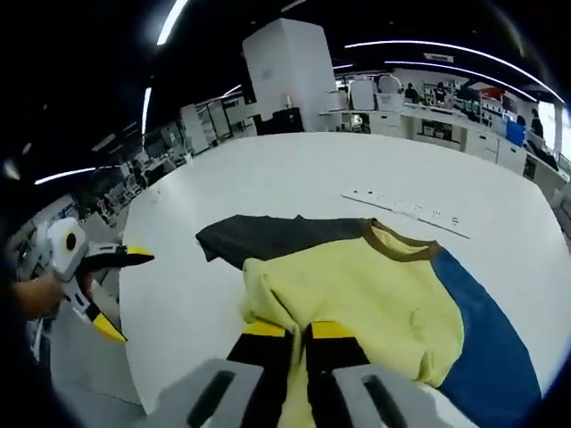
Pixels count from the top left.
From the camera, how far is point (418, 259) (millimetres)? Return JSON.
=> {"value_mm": 229}
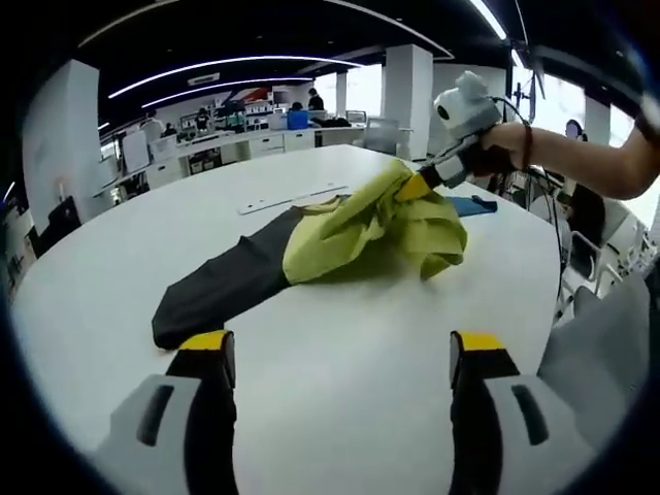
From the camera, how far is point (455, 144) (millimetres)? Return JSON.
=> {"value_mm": 225}
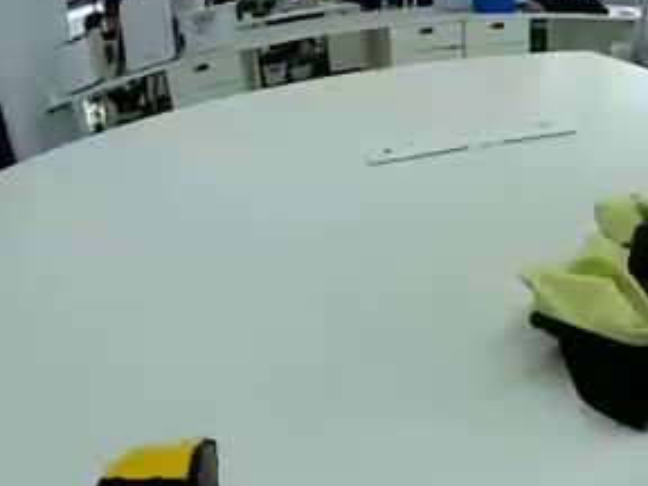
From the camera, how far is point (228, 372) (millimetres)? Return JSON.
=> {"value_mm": 324}
